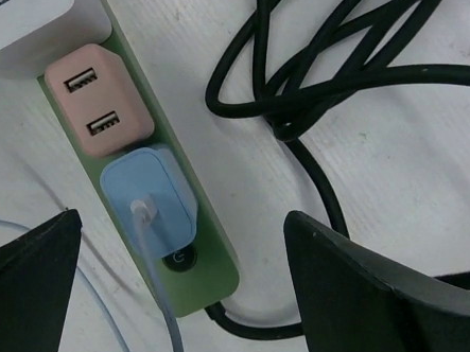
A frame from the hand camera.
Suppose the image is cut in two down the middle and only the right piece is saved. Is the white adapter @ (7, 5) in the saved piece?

no

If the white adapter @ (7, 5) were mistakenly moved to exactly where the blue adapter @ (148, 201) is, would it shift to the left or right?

right

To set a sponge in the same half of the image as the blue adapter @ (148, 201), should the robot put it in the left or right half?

left

